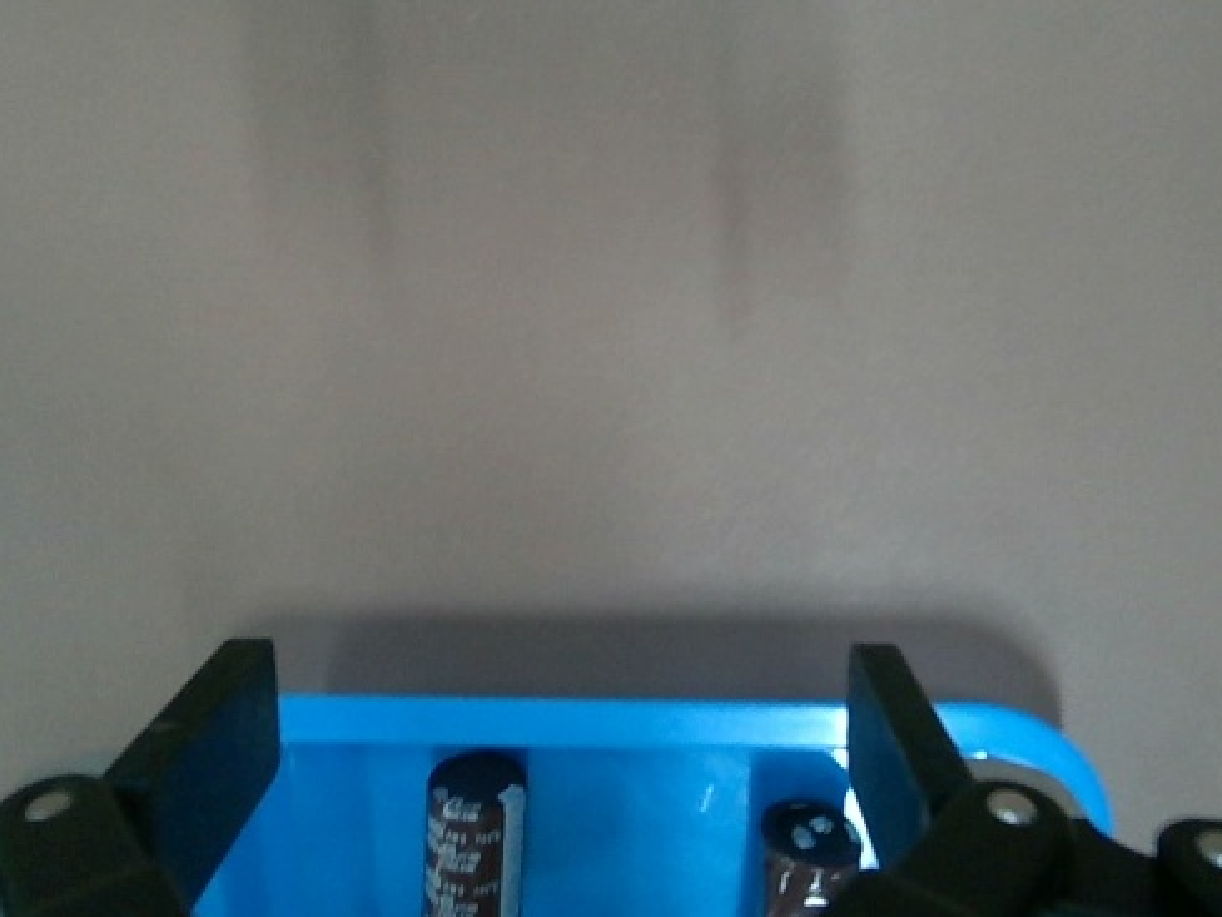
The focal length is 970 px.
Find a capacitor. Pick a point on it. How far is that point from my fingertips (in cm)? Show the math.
Where the fingertips would meet: at (563, 696), depth ≈ 16.4 cm
Capacitor: at (474, 787), depth ≈ 27.7 cm
Forward = object depth - fingertip depth = 27.7 - 16.4 = 11.3 cm
Right of the fingertips ≈ -3.3 cm
Down from the fingertips ≈ 6.9 cm
Total distance = √(forward² + right² + down²) = √(11.3² + (-3.3)² + 6.9²) = 13.6 cm
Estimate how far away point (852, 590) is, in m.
0.282
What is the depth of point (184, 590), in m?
0.303
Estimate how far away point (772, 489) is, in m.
0.279
